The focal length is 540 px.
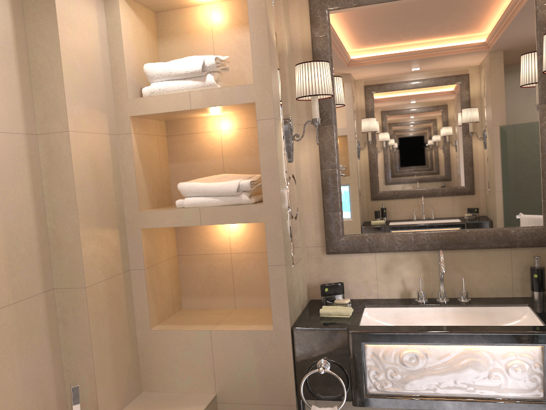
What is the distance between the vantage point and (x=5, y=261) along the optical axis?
1.98 meters

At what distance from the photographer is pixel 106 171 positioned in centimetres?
241

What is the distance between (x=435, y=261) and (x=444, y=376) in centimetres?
64

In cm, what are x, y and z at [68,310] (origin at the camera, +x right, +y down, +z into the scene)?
(-85, 44, 223)

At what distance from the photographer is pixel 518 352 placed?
2153 millimetres

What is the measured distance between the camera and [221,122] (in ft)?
9.13

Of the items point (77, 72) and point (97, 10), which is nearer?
point (77, 72)

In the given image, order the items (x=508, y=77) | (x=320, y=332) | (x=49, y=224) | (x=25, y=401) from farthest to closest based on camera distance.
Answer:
1. (x=508, y=77)
2. (x=320, y=332)
3. (x=49, y=224)
4. (x=25, y=401)

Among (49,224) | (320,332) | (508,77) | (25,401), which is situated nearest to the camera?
(25,401)

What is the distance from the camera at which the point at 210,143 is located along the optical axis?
2807 millimetres

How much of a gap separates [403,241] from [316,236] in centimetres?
44

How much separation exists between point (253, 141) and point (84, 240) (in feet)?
3.22

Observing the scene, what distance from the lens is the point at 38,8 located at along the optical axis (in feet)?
7.05

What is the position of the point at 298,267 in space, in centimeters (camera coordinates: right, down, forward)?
(12, 30, 264)

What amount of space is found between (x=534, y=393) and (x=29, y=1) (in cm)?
254

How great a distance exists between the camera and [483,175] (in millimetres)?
2597

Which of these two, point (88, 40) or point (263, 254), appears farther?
point (263, 254)

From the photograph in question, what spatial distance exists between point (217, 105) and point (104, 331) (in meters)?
1.10

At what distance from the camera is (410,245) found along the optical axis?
2687 mm

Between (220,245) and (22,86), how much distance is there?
3.99ft

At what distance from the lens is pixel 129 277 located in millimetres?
2552

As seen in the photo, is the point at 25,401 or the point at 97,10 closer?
the point at 25,401

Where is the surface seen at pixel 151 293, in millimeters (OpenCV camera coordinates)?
(-585, 425, 2594)
